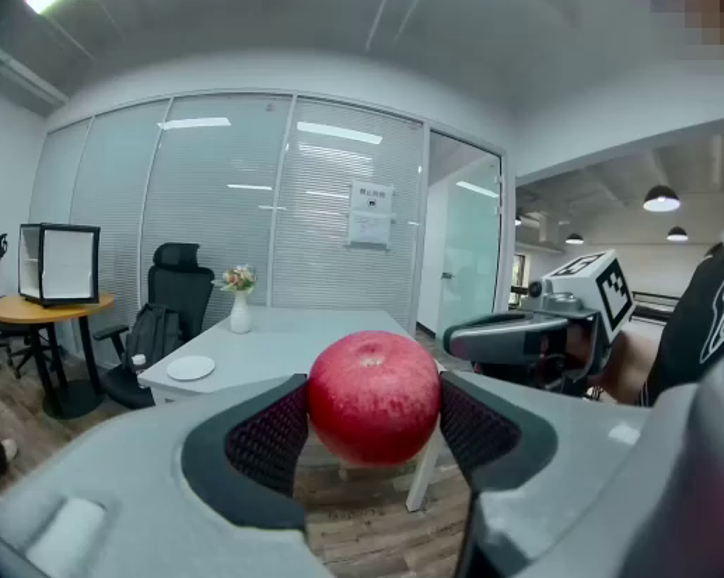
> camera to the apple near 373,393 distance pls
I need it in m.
approximately 0.081 m
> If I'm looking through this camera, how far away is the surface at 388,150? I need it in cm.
approximately 149.4 cm
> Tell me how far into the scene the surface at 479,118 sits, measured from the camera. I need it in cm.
approximately 159.4 cm
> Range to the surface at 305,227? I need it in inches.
approximately 57.7 in
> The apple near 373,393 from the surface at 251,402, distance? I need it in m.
approximately 0.045 m
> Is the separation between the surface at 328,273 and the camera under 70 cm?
no
